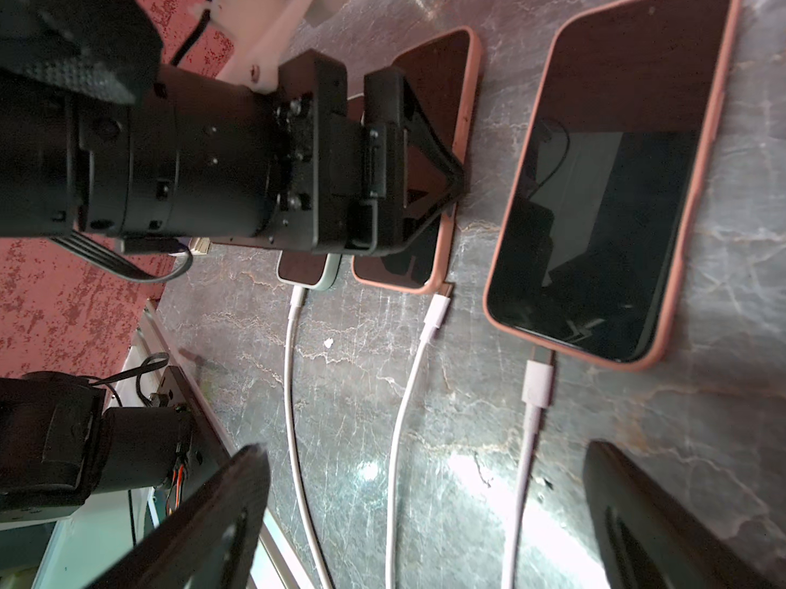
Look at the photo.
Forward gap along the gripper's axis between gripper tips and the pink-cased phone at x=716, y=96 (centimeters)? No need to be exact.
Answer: 9 cm
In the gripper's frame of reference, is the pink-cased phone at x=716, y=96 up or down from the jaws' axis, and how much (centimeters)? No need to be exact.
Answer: up: 8 cm
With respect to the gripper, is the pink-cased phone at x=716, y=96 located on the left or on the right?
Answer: right
